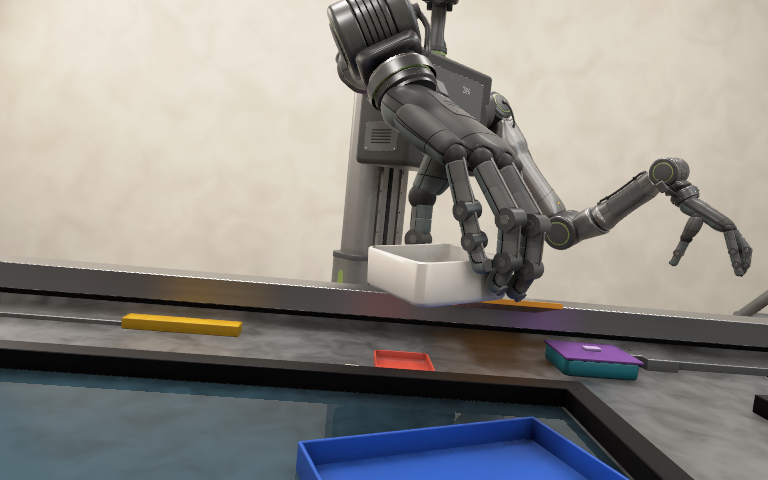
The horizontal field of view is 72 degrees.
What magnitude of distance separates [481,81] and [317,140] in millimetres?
3245

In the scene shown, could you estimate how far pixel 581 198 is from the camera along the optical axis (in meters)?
4.782

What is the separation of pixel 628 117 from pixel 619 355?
4.409 meters

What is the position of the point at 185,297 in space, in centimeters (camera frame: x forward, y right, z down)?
(102.2, -38.3, 11.1)

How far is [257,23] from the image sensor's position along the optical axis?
176.25 inches

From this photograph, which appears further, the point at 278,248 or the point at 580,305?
the point at 278,248

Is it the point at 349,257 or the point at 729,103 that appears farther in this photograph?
the point at 729,103

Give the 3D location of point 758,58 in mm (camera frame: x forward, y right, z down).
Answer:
(4750, 3363, -1630)

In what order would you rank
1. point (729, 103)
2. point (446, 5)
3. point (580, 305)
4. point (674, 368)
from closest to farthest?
point (674, 368) < point (580, 305) < point (446, 5) < point (729, 103)

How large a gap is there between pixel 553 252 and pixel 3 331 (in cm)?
451.8

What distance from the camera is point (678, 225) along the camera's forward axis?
4858 millimetres

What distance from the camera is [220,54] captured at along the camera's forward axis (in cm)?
448.4

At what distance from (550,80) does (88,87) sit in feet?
12.995

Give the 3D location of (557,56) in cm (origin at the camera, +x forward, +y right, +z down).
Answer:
(464.7, 152.4, -161.2)

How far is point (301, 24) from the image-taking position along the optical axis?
14.757ft

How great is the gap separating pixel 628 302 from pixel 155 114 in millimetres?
4539

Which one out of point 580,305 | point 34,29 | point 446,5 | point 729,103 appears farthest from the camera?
point 729,103

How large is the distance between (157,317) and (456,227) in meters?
3.960

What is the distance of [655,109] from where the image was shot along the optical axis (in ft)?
15.557

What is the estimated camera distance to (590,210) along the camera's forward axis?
1.489 metres

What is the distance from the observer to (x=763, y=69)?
4.763m

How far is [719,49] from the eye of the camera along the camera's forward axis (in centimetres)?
472.2

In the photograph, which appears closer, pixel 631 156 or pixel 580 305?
pixel 580 305
